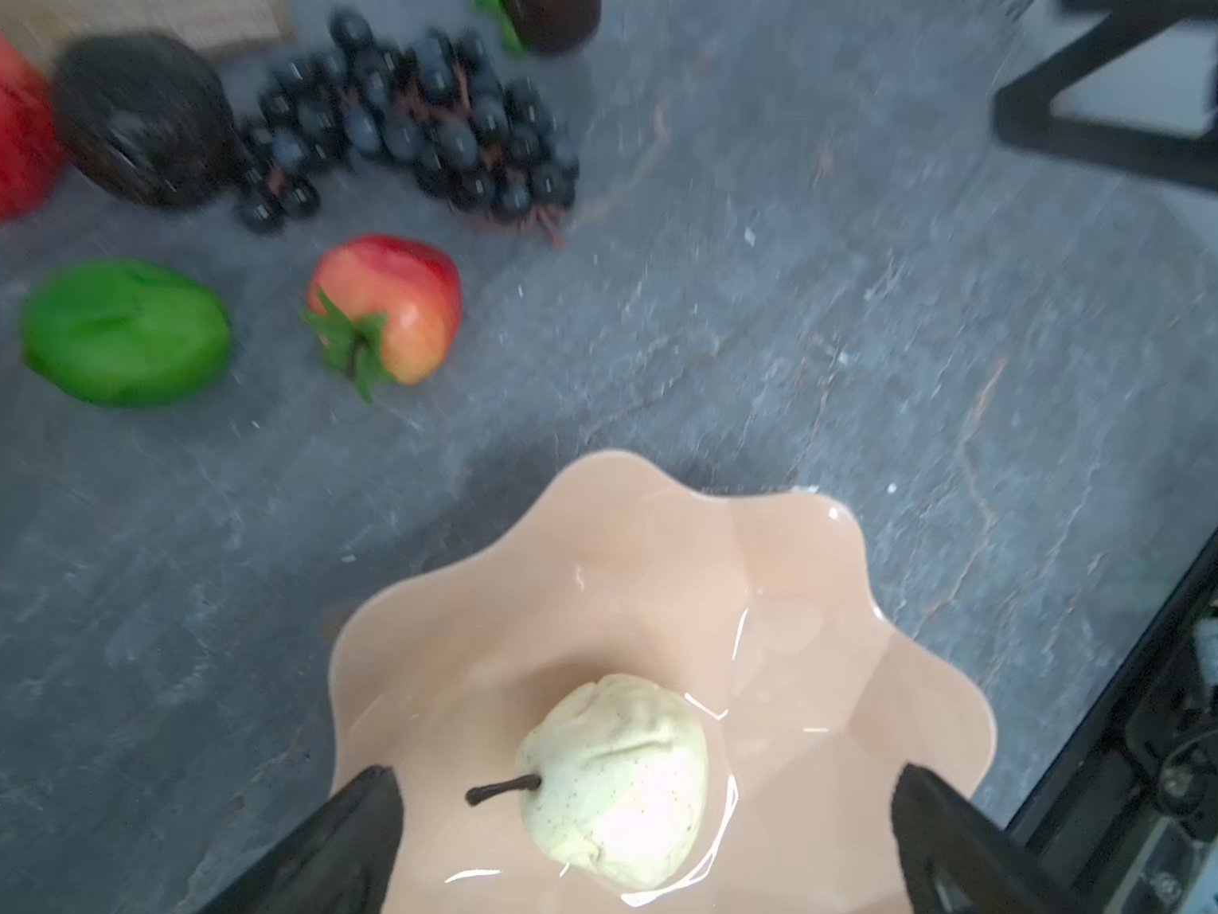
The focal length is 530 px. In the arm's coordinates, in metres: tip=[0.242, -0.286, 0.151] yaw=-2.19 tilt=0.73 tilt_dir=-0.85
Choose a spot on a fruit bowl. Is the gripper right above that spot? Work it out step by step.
Fruit bowl: at (635, 530)
Spot straight below the gripper: (590, 714)
Offset right in the image: about 0.021 m
Offset up in the image: about 0.063 m
Image right, in the arm's axes = (cos(yaw), sin(yaw)) = (cos(-2.19), sin(-2.19)) = (-0.580, -0.814)
Image up, in the arm's axes = (-sin(yaw), cos(yaw)) = (0.814, -0.580)
Move = offset right * image right + offset up * image up = 0.021 * (-0.580, -0.814) + 0.063 * (0.814, -0.580) = (0.039, -0.054) m
Target = tip + move = (0.242, -0.286) + (0.039, -0.054) = (0.281, -0.340) m
Length of the move = sqrt(0.039^2 + (-0.054)^2) = 0.067 m
Lined up (within 0.02 m)? 0.067 >= 0.02, so no
